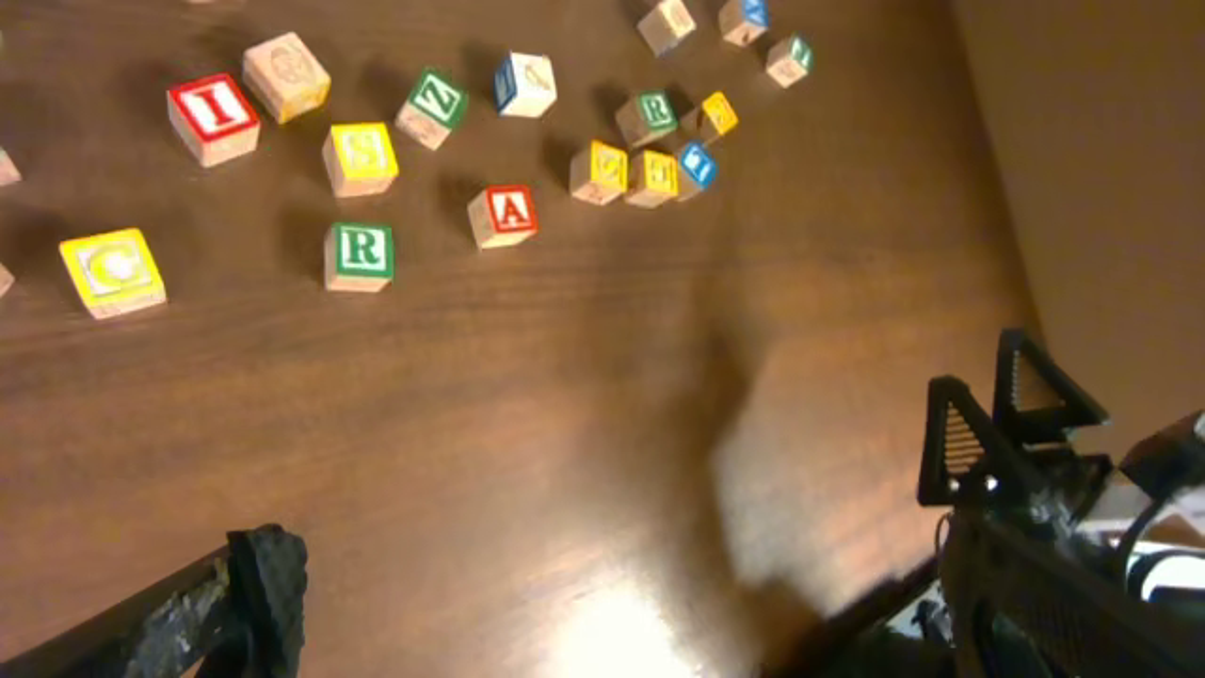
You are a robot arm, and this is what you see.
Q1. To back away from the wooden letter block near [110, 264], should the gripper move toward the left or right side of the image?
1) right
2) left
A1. 1

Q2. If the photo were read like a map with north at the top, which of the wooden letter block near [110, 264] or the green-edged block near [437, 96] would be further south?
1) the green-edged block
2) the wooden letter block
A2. 2

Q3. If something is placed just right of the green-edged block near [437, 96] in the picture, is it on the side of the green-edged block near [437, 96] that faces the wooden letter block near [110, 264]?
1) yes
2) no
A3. 2

